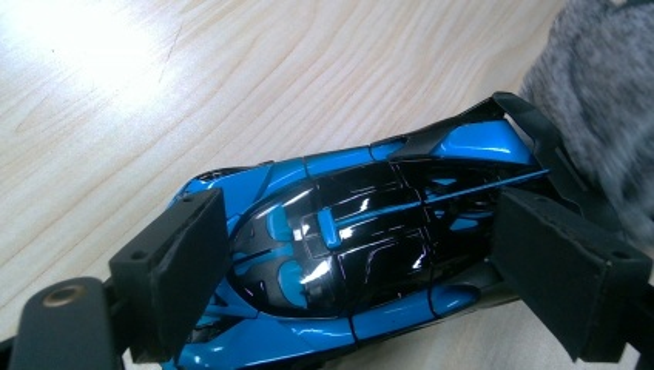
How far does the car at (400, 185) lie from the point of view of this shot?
10.3 cm
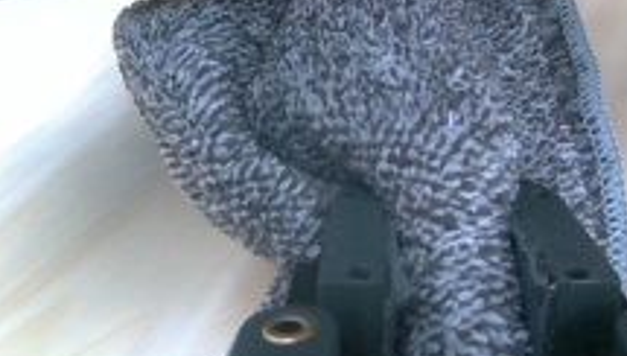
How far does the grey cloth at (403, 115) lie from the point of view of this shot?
9.6 cm
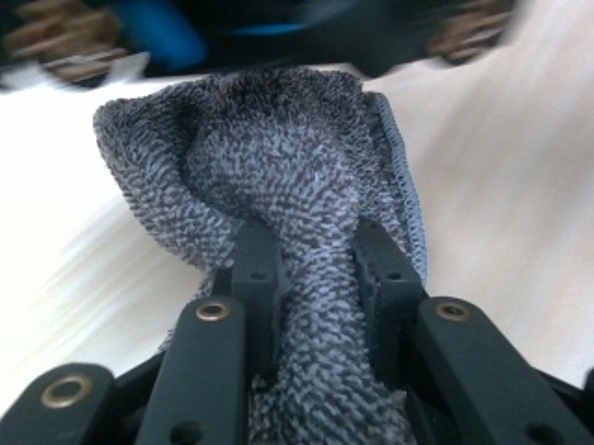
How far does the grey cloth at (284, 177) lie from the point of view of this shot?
9.7 cm
